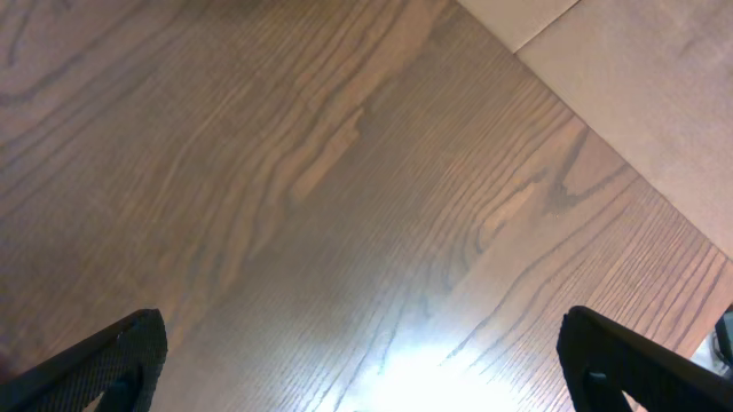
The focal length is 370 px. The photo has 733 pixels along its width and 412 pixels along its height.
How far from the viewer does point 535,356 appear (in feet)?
1.32

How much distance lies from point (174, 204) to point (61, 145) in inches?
4.68

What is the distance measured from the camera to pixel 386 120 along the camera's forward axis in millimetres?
386

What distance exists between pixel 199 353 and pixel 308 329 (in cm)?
10.9

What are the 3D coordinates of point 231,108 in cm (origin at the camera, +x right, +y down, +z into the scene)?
(-13.1, -9.6, 37.0)

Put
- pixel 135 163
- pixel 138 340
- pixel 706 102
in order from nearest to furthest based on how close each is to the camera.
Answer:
pixel 138 340 → pixel 706 102 → pixel 135 163

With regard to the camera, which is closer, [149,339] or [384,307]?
[149,339]

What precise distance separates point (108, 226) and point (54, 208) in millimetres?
52

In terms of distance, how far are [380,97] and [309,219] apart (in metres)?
0.14

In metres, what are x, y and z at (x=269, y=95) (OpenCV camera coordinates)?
(-0.094, -0.110, 0.374)

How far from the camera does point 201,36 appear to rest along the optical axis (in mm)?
367

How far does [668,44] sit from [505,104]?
14.4 cm

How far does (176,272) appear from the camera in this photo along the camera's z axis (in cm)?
36.4

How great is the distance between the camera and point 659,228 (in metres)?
0.42

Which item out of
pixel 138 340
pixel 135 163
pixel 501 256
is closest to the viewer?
pixel 138 340

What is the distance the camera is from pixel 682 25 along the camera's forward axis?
264 millimetres

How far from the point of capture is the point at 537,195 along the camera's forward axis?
1.322 feet

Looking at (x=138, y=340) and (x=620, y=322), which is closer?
(x=138, y=340)

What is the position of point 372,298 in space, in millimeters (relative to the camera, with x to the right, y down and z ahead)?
(10, 97, 384)

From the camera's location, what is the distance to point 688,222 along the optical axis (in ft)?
1.38

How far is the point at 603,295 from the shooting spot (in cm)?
41.1

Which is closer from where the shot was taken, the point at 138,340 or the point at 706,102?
the point at 138,340

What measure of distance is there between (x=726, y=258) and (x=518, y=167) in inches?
10.78
